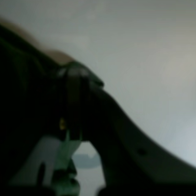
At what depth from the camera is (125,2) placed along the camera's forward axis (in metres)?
0.15

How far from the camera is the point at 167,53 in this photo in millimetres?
153

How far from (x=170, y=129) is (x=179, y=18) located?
0.318ft

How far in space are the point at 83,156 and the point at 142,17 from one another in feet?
0.45

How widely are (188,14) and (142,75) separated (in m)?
0.06

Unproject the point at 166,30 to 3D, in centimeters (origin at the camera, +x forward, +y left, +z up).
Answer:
(15.1, -5.8, 5.8)

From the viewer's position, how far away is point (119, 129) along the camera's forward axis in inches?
2.75

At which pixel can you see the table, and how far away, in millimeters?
(172, 60), 154 millimeters

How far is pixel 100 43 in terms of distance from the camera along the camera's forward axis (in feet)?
0.49

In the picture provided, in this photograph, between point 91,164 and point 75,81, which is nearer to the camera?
point 75,81

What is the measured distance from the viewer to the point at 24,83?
5.45 inches

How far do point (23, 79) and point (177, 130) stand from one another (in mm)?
146

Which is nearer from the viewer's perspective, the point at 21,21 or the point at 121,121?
the point at 121,121

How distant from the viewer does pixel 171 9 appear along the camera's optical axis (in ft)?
0.49

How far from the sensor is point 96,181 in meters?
0.17

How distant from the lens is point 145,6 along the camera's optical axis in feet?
0.48

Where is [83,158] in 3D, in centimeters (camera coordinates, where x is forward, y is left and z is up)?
(16.2, 1.5, -5.8)

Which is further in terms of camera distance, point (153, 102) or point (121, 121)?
point (153, 102)
